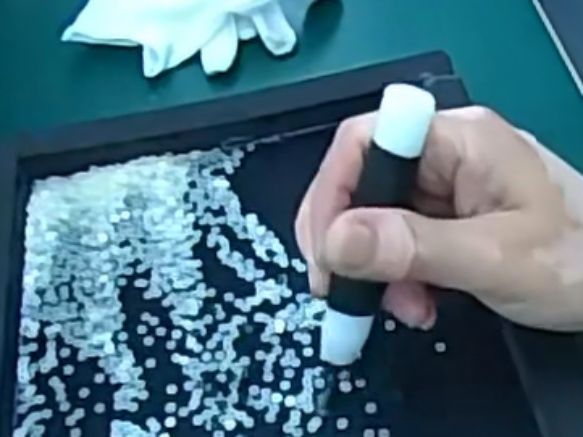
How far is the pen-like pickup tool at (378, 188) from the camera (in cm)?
32.7
